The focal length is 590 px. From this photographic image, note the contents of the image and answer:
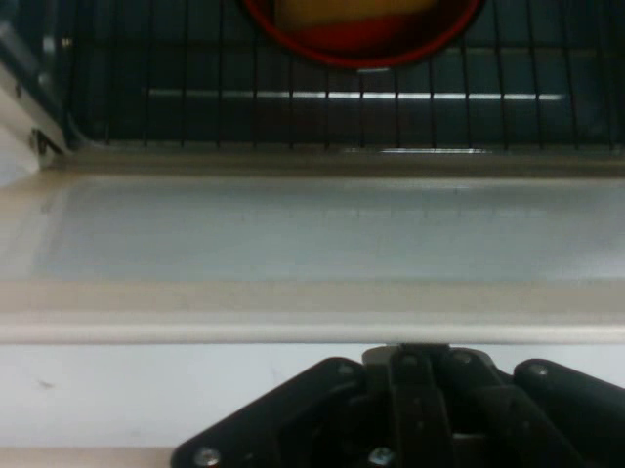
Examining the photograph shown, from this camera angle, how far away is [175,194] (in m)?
0.413

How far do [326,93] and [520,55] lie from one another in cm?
14.4

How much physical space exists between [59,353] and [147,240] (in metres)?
0.092

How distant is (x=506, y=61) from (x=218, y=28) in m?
0.210

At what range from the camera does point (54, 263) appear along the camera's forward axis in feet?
1.307

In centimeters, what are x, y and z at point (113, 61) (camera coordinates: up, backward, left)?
(12.1, -41.9, 14.0)

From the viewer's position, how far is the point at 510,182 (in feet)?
1.382

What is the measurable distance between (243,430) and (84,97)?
13.98 inches

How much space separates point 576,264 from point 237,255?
0.234 m

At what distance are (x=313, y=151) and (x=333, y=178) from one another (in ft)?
0.077

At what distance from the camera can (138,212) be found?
1.341 ft

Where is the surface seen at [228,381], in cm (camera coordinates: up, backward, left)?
(-9.8, -38.9, 5.6)

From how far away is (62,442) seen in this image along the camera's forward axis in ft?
1.239

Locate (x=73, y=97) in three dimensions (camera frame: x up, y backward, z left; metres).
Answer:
(0.092, -0.404, 0.162)

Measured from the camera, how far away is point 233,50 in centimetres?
42.8

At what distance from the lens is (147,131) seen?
1.346 ft

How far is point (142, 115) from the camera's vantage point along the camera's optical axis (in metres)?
0.412

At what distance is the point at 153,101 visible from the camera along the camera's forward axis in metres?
0.414
